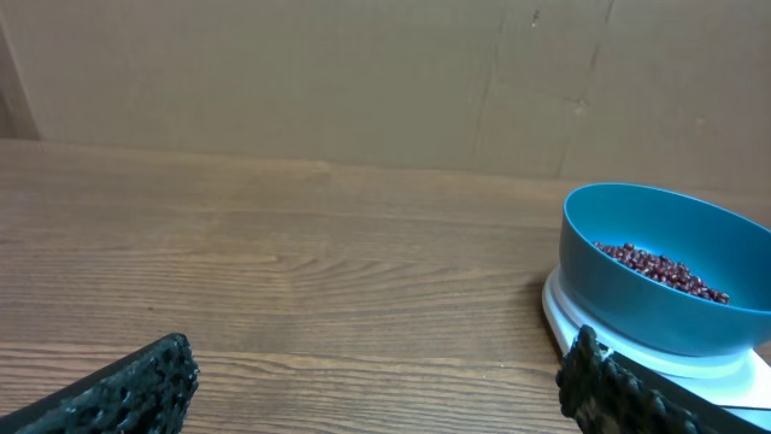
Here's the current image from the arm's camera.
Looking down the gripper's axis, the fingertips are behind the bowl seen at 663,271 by 198 mm.
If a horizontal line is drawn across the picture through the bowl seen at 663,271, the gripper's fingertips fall below it.
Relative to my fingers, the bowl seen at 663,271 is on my right.
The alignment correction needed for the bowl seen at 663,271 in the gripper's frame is 229 mm to the right and 109 mm down.
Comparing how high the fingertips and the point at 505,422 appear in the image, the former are higher.
